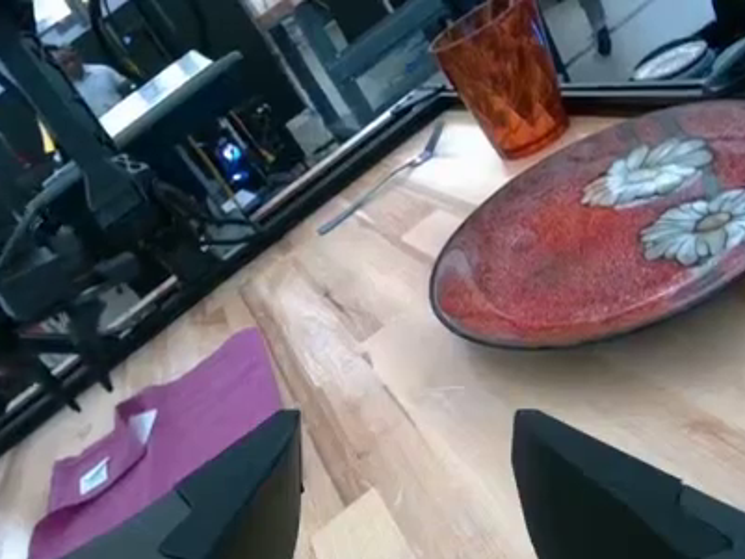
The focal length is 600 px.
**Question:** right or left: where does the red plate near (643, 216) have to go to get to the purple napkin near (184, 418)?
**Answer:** left

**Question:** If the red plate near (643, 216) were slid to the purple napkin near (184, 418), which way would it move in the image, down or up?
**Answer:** down

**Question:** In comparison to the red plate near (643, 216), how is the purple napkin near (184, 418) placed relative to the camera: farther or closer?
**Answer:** farther

